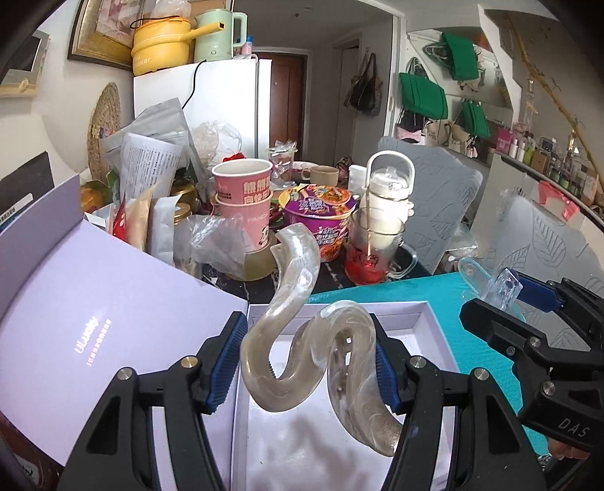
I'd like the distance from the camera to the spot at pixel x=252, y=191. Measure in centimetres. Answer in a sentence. The camera sees the spot at pixel x=252, y=191 at a depth of 28.1 centimeters.
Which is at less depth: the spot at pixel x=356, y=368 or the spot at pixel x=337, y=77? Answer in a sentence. Of the spot at pixel x=356, y=368 and the spot at pixel x=337, y=77, the camera is closer to the spot at pixel x=356, y=368.
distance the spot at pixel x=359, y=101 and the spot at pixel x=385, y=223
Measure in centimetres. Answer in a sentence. The distance separating the spot at pixel x=359, y=101 and the spot at pixel x=385, y=223 is roughly 180.9 centimeters.
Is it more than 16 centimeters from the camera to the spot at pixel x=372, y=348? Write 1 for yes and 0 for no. 0
